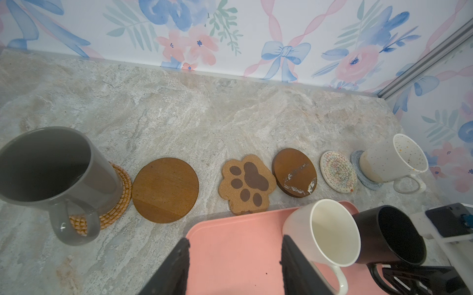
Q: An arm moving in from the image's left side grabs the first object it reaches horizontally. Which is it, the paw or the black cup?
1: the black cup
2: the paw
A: 2
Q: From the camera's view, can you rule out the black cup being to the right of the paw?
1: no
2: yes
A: 1
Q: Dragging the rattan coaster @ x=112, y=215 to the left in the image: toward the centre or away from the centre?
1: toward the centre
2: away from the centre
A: 2
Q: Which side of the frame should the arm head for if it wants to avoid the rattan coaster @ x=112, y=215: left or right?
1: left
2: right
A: 2
